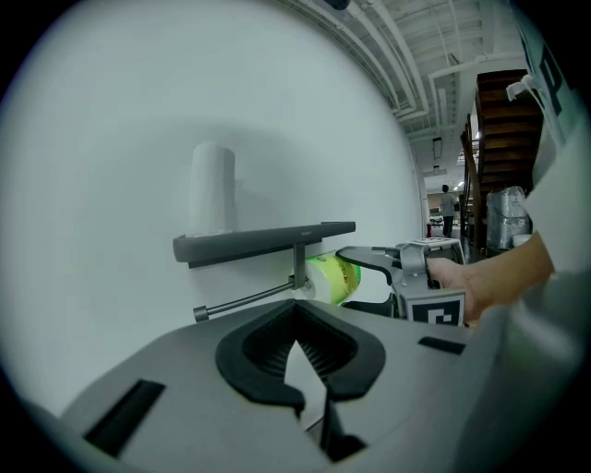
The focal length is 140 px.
The photo places the surface at x=318, y=313 at a depth of 84 millimetres.
The distance from the camera to the thin bare rod near x=245, y=300 is 153 millimetres.
The front-to-back separation from the surface at x=297, y=158 back to the surface at x=341, y=238 is 106 millimetres.
A string stretched from the surface at x=196, y=200 to the white roll near x=213, y=189 would measure 22 millimetres.
Ranking the surface at x=203, y=272 and the white roll near x=213, y=189 by depth, the farther comes out as the surface at x=203, y=272.
From the viewpoint of this photo, the surface at x=295, y=115 is 279 millimetres away.
From the camera's viewpoint, the farther of the surface at x=279, y=141 and the surface at x=196, y=200 is the surface at x=279, y=141.
The thin bare rod near x=245, y=300 lies at a distance from the surface at x=295, y=115 of about 399 millimetres.
